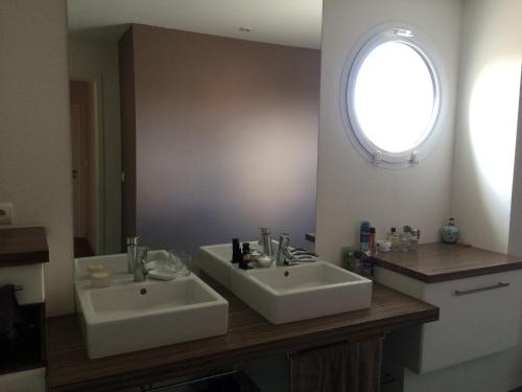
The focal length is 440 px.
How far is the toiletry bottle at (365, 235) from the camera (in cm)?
237.7
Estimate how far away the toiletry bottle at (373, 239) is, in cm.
237.7
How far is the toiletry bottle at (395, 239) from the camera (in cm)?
247.9
